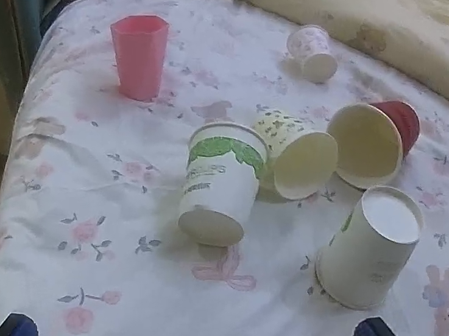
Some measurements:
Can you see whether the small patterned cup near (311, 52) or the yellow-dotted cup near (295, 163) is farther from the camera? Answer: The small patterned cup.
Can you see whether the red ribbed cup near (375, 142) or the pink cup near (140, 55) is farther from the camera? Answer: The pink cup.
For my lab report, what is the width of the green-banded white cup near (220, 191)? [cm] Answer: Roughly 5.7cm.
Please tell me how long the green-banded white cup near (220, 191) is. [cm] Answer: Roughly 10.1cm.
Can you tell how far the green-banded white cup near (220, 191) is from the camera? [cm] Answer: Roughly 27.2cm.
